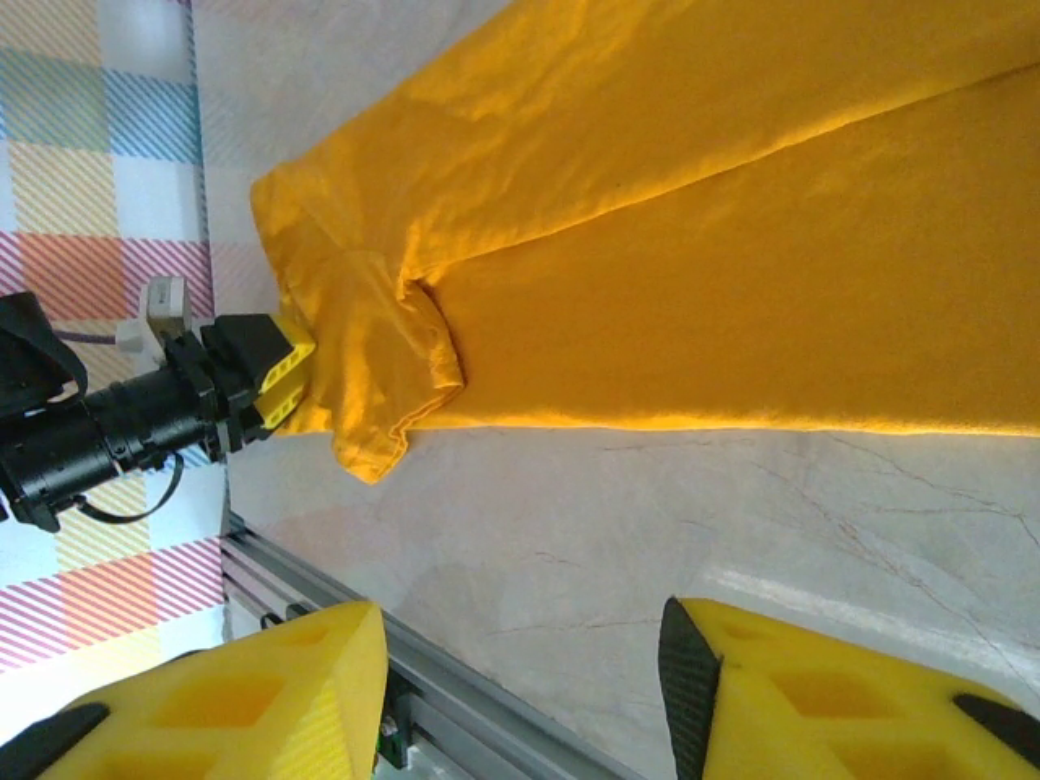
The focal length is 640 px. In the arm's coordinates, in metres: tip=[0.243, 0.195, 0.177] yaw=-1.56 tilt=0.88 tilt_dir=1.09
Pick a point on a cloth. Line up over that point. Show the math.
Cloth: at (680, 212)
Going straight down, the gripper lands at: (899, 465)
Gap right in the picture ≈ -0.079 m
Gap up in the picture ≈ 0.092 m
Picture right, in the arm's axes = (cos(yaw), sin(yaw)) = (cos(-1.56), sin(-1.56)) = (0.011, -1.000)
Picture up, in the arm's axes = (-sin(yaw), cos(yaw)) = (1.000, 0.011)
Move = gap right · picture right + gap up · picture up = -0.079 · (0.011, -1.000) + 0.092 · (1.000, 0.011) = (0.091, 0.080) m
New position = tip + move = (0.243, 0.195) + (0.091, 0.080) = (0.334, 0.275) m
Distance to move = √(0.091² + 0.080²) = 0.121 m
Lined up to begin with (within 0.02 m)? 0.121 ≥ 0.02, so no
